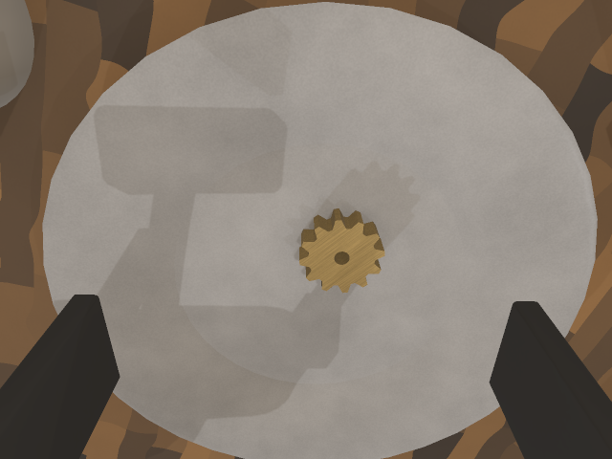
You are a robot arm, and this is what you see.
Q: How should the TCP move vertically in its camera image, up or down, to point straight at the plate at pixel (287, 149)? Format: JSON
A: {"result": "up"}
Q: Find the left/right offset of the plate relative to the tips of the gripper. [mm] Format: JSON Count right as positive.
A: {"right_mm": -8}
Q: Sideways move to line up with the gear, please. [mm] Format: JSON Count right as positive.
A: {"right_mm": 13}
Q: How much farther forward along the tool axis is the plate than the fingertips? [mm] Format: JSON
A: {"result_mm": 96}
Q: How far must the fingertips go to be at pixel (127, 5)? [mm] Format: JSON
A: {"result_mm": 133}
